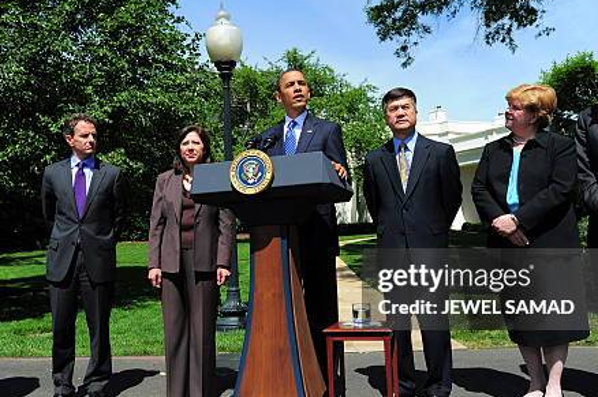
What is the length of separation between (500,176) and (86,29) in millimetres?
8942

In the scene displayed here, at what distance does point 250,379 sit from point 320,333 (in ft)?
3.11

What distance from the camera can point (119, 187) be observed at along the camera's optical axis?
18.7ft

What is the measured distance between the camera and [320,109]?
46115mm

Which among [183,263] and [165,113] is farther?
[165,113]

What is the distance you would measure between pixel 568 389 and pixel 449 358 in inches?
44.6

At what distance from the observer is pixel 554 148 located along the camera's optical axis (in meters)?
4.92

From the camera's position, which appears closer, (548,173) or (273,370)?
(273,370)

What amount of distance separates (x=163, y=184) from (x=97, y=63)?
21.8 feet

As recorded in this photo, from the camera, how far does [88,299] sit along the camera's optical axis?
5433mm

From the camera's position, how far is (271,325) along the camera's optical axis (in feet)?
13.2

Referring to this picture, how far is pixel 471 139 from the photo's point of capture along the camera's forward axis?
49033 mm

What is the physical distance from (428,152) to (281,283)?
5.66 ft

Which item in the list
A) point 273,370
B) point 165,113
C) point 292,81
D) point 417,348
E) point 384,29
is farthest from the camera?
point 384,29

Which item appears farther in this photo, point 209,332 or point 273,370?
point 209,332

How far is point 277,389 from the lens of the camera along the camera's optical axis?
13.0 ft

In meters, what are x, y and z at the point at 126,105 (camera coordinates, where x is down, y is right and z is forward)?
(-1.55, -2.88, 11.39)

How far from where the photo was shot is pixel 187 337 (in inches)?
211

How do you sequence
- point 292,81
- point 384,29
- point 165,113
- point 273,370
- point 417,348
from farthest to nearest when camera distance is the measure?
point 384,29, point 165,113, point 417,348, point 292,81, point 273,370

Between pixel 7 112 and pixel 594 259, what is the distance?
29.7 ft

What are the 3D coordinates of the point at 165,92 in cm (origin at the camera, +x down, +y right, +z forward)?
(-191, -239, 1229)

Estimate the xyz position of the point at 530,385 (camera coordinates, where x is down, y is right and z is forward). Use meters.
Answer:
(1.42, 1.76, 5.26)

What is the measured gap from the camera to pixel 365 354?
285 inches
